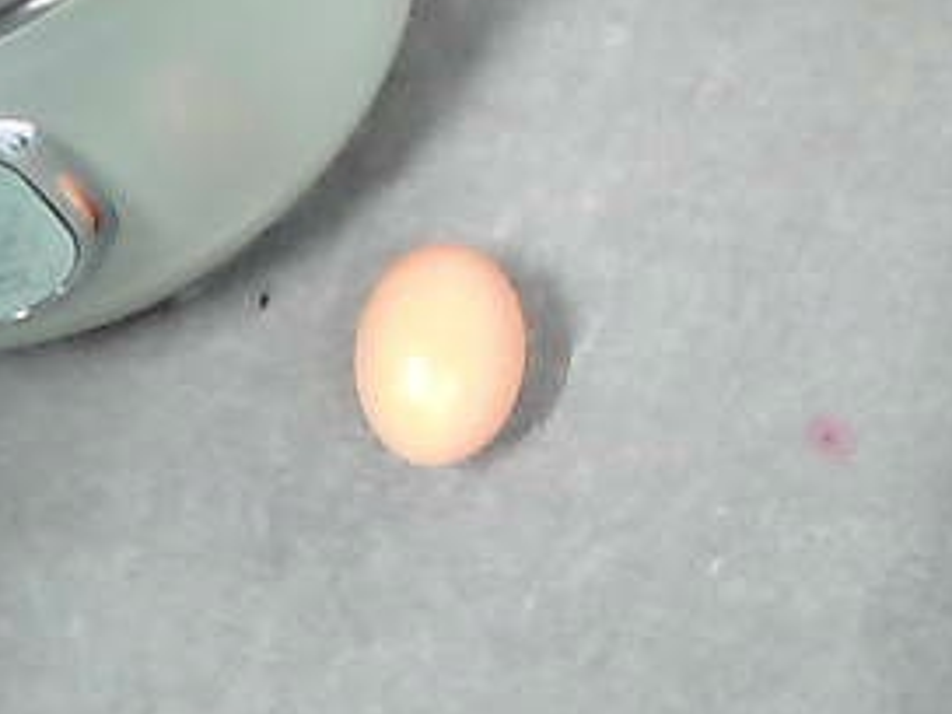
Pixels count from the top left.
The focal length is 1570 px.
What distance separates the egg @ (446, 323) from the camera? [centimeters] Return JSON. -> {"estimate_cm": 38.9}
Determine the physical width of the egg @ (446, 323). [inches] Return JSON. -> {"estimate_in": 1.7}
